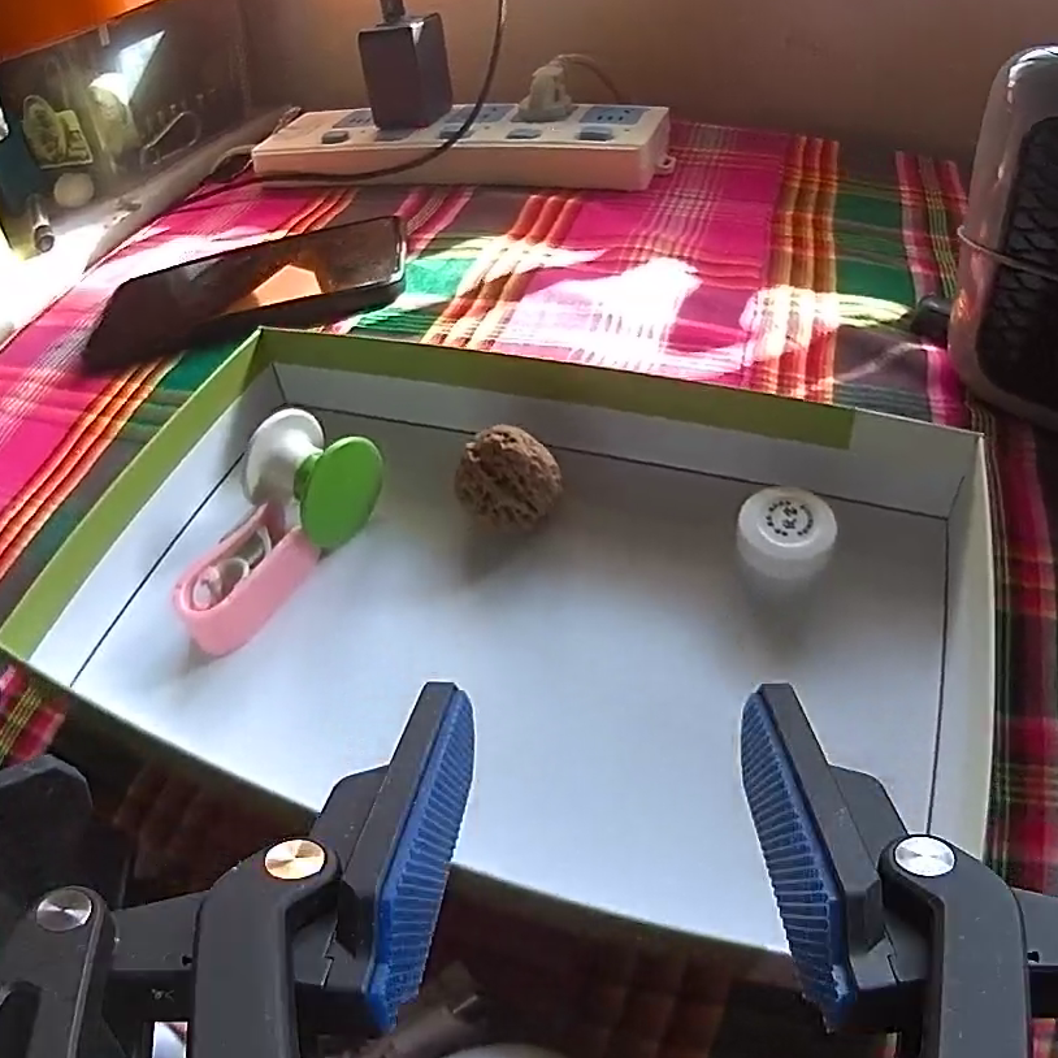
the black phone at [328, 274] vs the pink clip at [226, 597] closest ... pink clip
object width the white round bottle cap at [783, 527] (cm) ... 2.6
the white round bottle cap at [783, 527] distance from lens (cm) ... 20.9
